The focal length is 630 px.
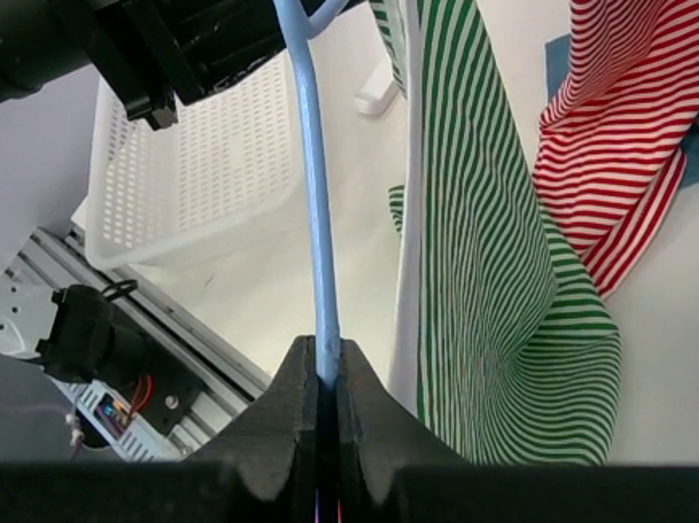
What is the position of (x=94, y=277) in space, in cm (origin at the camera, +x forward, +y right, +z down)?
(79.4, -32.5, 2.1)

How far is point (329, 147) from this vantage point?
713 mm

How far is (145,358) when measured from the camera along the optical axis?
0.676 meters

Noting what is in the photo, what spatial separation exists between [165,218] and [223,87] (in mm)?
537

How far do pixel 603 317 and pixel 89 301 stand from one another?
46.0 cm

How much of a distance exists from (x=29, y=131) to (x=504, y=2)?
0.615 meters

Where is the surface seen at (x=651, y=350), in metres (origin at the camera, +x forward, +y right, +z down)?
(0.494, 0.235, 0.069)

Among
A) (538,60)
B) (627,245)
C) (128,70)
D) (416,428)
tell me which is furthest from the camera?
(538,60)

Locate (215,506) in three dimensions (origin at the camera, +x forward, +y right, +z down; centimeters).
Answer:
(3.2, -0.7, 1.3)

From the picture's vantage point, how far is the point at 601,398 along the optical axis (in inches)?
18.01

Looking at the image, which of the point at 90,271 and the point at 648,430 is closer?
the point at 648,430

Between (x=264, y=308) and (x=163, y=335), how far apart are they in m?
0.131

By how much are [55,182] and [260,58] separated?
28.95 inches

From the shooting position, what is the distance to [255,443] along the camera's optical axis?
0.083m

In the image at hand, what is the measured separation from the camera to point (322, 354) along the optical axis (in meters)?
0.126

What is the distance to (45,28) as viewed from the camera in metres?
0.206

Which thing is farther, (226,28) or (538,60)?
(538,60)

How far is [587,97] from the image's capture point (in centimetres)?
51.6

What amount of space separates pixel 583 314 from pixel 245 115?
0.496 meters

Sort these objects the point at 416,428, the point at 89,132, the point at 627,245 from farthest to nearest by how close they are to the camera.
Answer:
the point at 89,132, the point at 627,245, the point at 416,428

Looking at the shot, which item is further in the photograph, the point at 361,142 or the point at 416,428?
the point at 361,142

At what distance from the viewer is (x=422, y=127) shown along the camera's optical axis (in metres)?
0.211

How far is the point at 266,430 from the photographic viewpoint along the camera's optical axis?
0.088 meters
